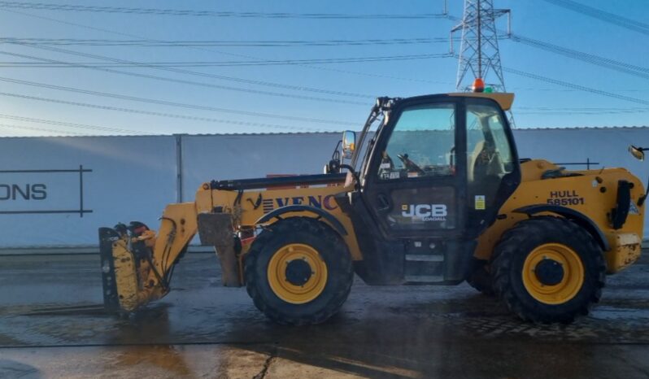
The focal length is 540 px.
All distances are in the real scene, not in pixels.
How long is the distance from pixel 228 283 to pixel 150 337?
987mm

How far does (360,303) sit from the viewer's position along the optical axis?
690 cm

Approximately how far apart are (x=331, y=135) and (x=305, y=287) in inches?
380

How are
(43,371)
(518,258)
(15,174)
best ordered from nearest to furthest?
1. (43,371)
2. (518,258)
3. (15,174)

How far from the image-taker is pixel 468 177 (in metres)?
5.73

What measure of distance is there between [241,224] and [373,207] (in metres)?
1.58

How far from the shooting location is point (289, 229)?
5660 mm

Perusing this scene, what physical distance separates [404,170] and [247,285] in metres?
2.06

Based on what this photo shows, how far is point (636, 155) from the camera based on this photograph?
630cm

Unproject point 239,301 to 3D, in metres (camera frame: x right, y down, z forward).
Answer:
(-1.13, 1.49, 7.13)

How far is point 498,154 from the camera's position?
590 centimetres

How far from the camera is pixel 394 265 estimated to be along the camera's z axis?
574cm

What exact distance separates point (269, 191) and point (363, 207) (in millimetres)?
1200

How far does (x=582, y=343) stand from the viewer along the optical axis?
502cm

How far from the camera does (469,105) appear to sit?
575 cm

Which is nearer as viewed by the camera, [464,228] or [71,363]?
[71,363]

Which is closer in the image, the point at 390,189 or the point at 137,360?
the point at 137,360

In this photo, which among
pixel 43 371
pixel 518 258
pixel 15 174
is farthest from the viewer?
pixel 15 174

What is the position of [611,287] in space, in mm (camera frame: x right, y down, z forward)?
(4188, 1432, 7820)

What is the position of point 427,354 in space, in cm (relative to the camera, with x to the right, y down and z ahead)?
(92, 148, 480)

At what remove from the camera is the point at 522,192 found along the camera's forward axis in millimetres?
6047

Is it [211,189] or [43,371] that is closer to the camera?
[43,371]

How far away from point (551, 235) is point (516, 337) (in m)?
1.14
